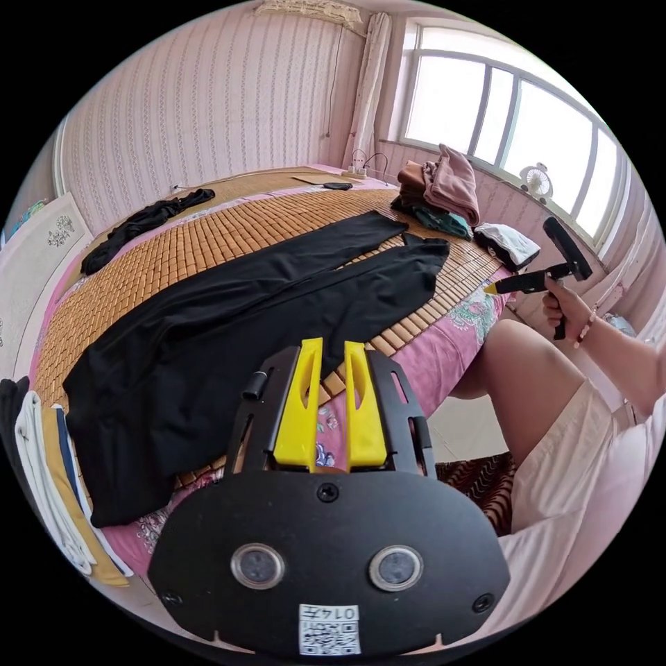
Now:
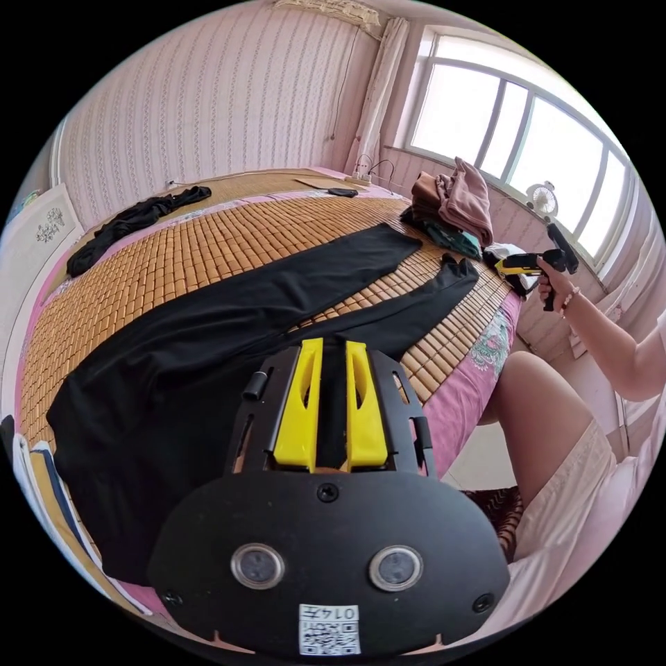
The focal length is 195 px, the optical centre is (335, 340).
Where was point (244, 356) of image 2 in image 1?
[242, 313]
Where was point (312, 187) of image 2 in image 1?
[308, 183]
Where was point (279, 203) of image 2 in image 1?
[277, 199]
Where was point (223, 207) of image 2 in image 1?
[226, 206]
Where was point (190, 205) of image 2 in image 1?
[196, 206]
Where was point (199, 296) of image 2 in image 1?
[206, 274]
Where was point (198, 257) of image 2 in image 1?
[205, 247]
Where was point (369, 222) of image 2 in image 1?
[360, 210]
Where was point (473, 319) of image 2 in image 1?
[454, 287]
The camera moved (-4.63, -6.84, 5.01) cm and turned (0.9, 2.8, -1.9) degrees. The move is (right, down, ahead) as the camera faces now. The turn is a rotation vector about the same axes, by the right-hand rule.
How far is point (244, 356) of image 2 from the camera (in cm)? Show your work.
Match in image 1: (242, 313)
Lens distortion: too large to triangulate
Depth by eye ≈ 25.1 cm
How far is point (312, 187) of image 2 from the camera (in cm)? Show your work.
Match in image 1: (308, 183)
Lens distortion: too large to triangulate
Depth by eye ≈ 91.9 cm
